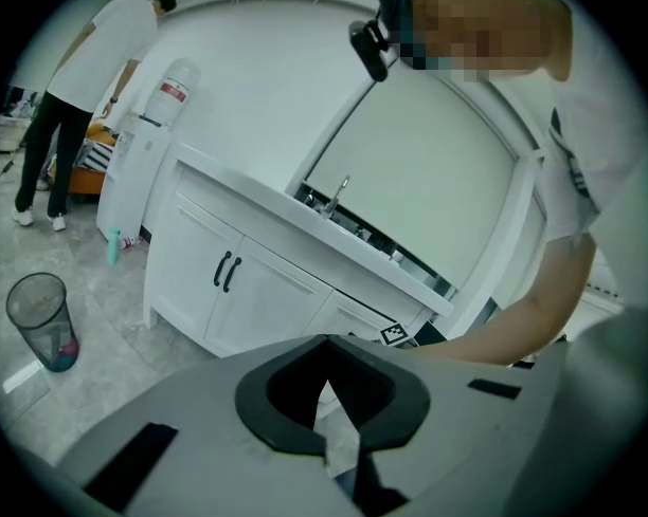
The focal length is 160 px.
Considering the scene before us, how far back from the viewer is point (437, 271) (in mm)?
1066

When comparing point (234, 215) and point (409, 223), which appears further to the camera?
point (409, 223)

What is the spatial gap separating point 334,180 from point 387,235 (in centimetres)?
50.0

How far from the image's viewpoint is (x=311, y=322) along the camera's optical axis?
46.9 centimetres

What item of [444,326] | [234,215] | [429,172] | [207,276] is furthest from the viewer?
[444,326]

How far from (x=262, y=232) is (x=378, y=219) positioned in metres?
0.812

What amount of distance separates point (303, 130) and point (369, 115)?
52.1cm

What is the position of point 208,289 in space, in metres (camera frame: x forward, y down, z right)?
(0.443, 0.099, -0.374)

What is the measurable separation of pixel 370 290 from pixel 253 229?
0.365 metres

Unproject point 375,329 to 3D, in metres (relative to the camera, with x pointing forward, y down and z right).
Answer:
(0.479, 0.229, 0.166)

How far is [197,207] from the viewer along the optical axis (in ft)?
1.266

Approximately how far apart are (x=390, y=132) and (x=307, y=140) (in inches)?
23.39

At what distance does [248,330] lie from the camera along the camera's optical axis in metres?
0.475

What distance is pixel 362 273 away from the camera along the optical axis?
43.3 cm

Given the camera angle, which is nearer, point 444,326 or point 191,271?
point 191,271

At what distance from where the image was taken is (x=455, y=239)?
101.1 centimetres

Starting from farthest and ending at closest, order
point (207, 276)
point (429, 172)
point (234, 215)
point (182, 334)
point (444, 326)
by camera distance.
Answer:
point (444, 326), point (429, 172), point (182, 334), point (207, 276), point (234, 215)

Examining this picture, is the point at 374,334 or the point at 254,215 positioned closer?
the point at 254,215

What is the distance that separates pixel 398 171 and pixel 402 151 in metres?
0.155

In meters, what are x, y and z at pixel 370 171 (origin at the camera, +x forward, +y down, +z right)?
(0.939, -0.562, 0.298)

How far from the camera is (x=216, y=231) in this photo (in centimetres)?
40.3

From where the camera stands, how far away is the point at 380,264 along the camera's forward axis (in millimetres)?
386

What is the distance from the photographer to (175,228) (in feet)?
1.306
